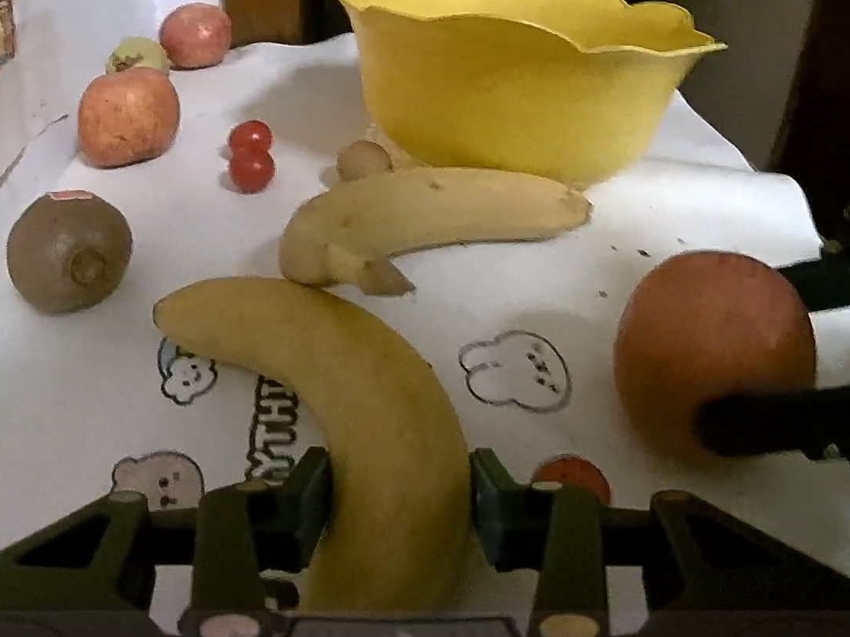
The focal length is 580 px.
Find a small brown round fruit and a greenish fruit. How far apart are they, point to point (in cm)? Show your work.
Small brown round fruit: at (364, 160), depth ~ 28.6 cm
Greenish fruit: at (138, 54), depth ~ 38.5 cm
Gap across the image ~ 22.6 cm
Depth gap = 38.5 - 28.6 = 9.9 cm
Distance = sqrt(gap across the image**2 + depth gap**2) = sqrt(22.6**2 + 9.9**2) = 24.7 cm
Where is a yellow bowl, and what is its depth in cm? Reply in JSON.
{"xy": [520, 93], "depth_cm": 23.1}
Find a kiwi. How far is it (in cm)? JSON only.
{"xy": [69, 253], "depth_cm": 19.9}
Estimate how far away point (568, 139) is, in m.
0.252
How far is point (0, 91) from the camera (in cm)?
23.7
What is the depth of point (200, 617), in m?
0.060
